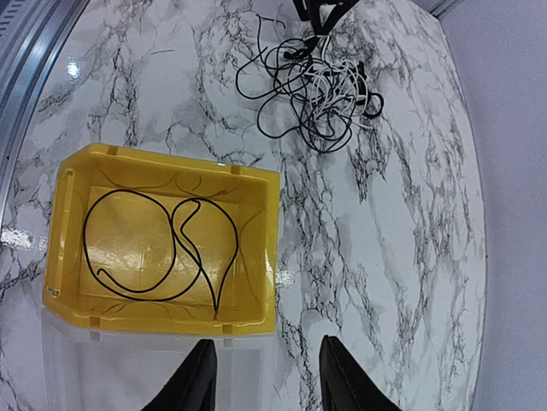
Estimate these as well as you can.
Judging by depth only, is the point at 155,104 nearer to the viewer than the point at 390,217?
Yes.

Nearer to camera: the point at 333,282, or the point at 144,288?
The point at 144,288.

Please compute the straight-line distance between the point at 396,259 and the point at 144,288. [cm]
30 centimetres.

Under 10 centimetres from the camera, the point at 396,259?
No.

Depth estimate for the point at 103,149, please. [cm]
18 centimetres.

I'd like the distance from the camera to the point at 132,134. [cm]
26 centimetres.

Let me check the distance from the point at 390,217 to the point at 132,134. [cm]
32 centimetres.

